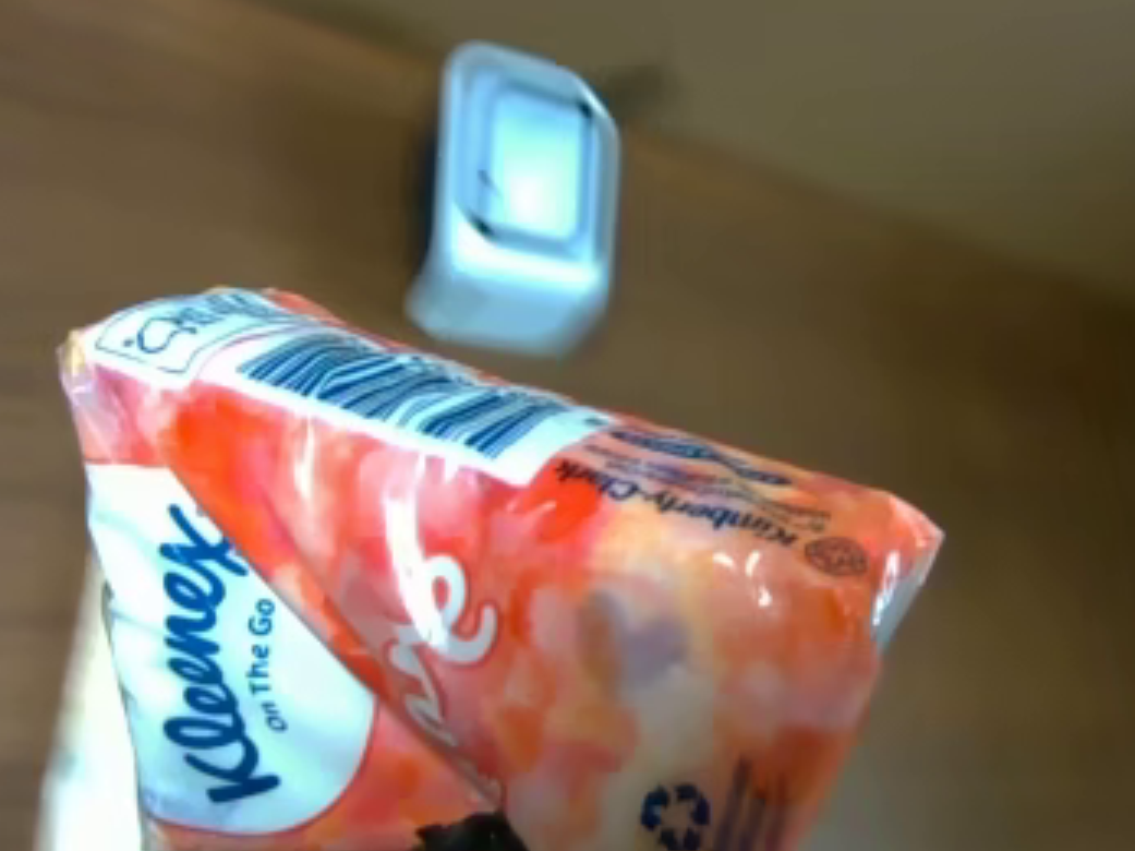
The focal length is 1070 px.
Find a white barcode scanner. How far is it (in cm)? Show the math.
Pixel: (511, 286)
Opposite edges: (500, 349), (545, 61)
Apparent span = √((545 − 500)² + (349 − 61)²) = 291 px
Actual span ≈ 14.5 cm
Depth = focal length × actual span ÷ apparent span = 1070 × 14.5 ÷ 291 = 53.3 cm
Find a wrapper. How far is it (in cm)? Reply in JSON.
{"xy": [606, 594], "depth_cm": 6.8}
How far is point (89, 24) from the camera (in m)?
0.492
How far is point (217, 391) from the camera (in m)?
0.077
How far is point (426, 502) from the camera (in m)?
0.073
